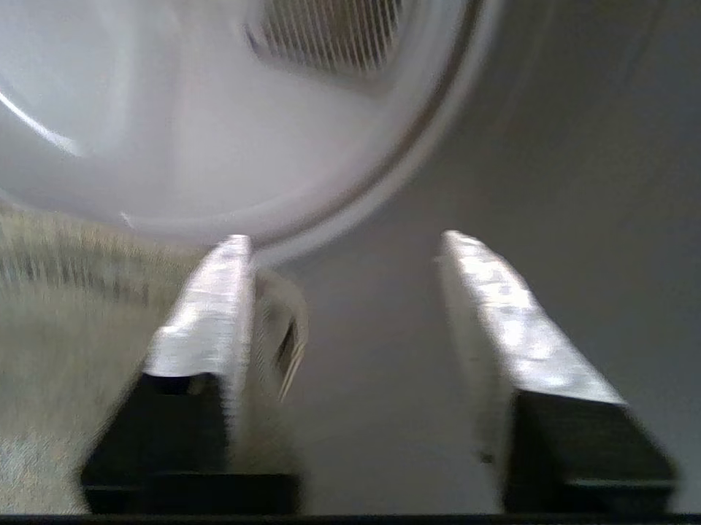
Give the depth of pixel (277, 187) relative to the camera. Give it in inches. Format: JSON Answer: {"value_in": 22.8}
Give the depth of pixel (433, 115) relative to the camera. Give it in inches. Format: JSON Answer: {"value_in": 22.0}
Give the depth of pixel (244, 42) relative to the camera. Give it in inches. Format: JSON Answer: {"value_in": 19.8}
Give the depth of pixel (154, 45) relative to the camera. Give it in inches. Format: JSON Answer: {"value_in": 19.1}
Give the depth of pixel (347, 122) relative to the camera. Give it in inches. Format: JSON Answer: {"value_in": 22.3}
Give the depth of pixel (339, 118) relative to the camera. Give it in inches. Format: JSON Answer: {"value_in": 22.2}
